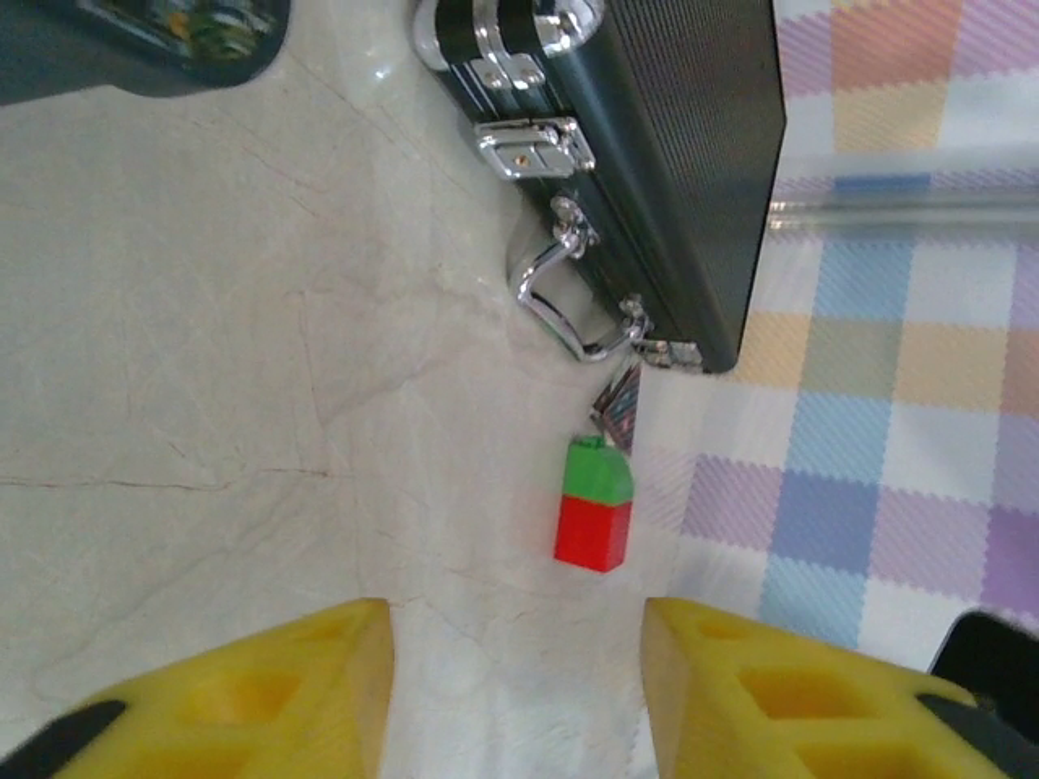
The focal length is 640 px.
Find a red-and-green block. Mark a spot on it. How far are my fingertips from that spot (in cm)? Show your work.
Where the fingertips would meet: pixel (515, 632), depth: about 9.3 cm
Red-and-green block: pixel (596, 482), depth: about 35.6 cm
Forward = object depth - fingertip depth = 35.6 - 9.3 = 26.3 cm
Right of the fingertips: about 4.7 cm
Down from the fingertips: about 1.6 cm
Total distance = sqrt(forward^2 + right^2 + down^2) = sqrt(26.3^2 + 4.7^2 + 1.6^2) = 26.8 cm
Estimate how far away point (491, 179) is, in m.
0.26
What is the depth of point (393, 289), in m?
0.22
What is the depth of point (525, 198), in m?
0.28
